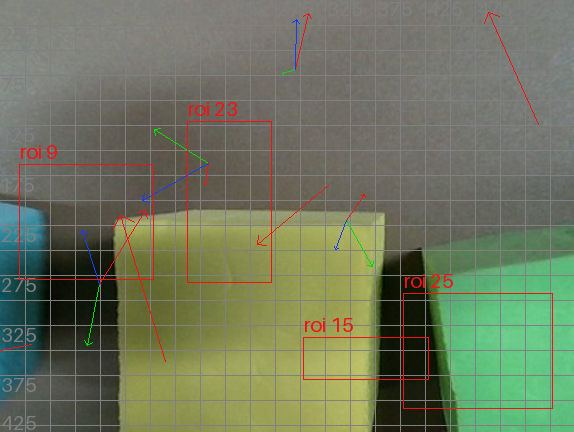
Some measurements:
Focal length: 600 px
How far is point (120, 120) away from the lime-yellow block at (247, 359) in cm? I'd say 10.8cm.
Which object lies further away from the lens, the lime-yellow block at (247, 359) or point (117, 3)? Point (117, 3) is further.
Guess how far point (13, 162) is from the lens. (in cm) The camera is 21.9cm from point (13, 162).
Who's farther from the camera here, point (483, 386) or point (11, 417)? point (11, 417)
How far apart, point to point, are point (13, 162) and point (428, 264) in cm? Somewhere around 15.1cm.
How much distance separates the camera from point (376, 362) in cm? I'd estimate 17.0cm.
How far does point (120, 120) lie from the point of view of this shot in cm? Looks like 21.0cm.
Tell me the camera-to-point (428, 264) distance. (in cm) It's 15.8cm away.
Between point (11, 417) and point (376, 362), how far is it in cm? Roughly 14.6cm in a straight line.
